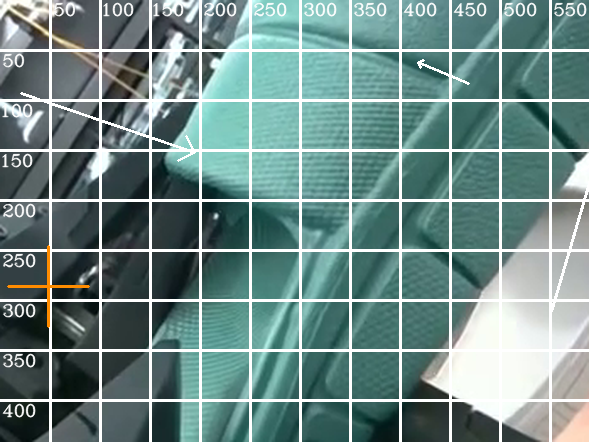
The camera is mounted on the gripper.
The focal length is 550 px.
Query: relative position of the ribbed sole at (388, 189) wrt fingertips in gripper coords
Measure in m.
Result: 0.01 meters right, 0.04 meters up and 0.02 meters back, relative to the hand.
